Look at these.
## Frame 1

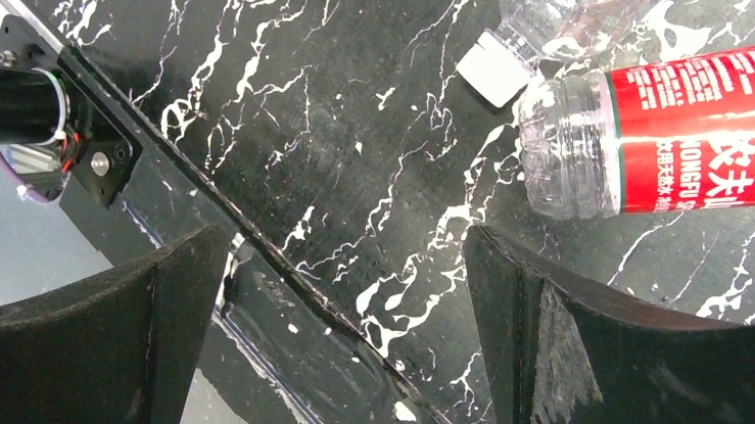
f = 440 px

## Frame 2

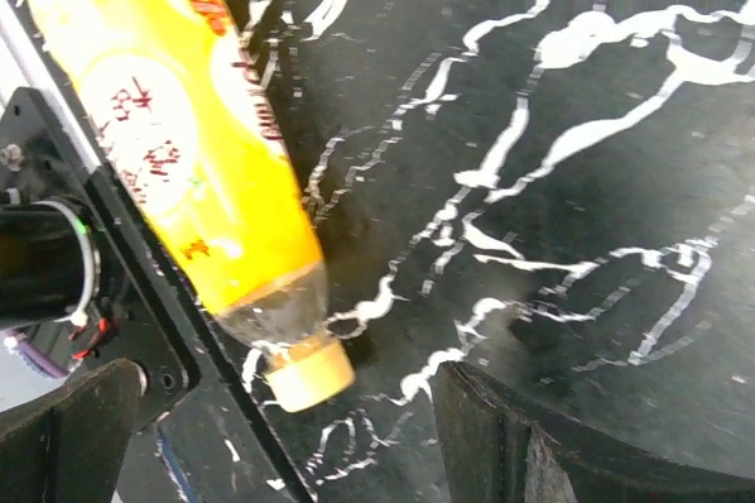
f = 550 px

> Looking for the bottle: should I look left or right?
left
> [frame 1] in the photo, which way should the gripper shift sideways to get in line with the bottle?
right
